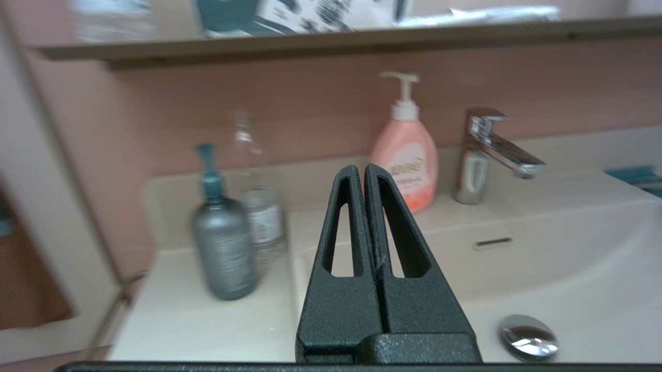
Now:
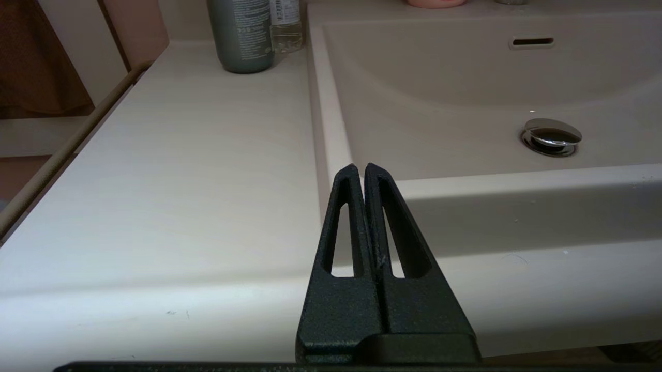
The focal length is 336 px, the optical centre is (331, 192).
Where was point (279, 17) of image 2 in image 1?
[261, 237]
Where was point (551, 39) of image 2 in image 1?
[509, 238]
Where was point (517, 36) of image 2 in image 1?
[478, 239]
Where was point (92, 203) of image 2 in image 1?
out of view
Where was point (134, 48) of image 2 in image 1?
[122, 257]
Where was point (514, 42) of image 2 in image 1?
[477, 244]
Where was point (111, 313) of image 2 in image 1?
out of view
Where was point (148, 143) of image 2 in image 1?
out of view
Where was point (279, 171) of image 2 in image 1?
out of view
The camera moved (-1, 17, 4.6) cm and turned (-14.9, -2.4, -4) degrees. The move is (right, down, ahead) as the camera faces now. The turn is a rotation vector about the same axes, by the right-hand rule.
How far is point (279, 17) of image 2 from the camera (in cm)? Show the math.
In image 1: (261, 237)
Lens distortion: small
With the camera's turn undone = (261, 237) rotated by (14.9, 2.4, 4) degrees = (276, 145)
Disparity in y = 145 - 17 = 128 px
Pixels from centre = 145 - 192 = -47 px
Depth = (focal length · move down - pixels from centre · move ahead) / disparity = (336 · 17 - (-47) · 4.6) / 128 = (5712 - (-216.2)) / 128 = 5928.2 / 128 = 46.3 cm
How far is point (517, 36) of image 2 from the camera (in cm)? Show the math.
In image 1: (478, 239)
Lens distortion: small
With the camera's turn undone = (478, 239) rotated by (14.9, 2.4, 4) degrees = (493, 162)
Disparity in y = 162 - 36 = 126 px
Pixels from centre = 162 - 192 = -30 px
Depth = (focal length · move down - pixels from centre · move ahead) / disparity = (336 · 17 - (-30) · 4.6) / 126 = (5712 - (-138)) / 126 = 5850 / 126 = 46.4 cm
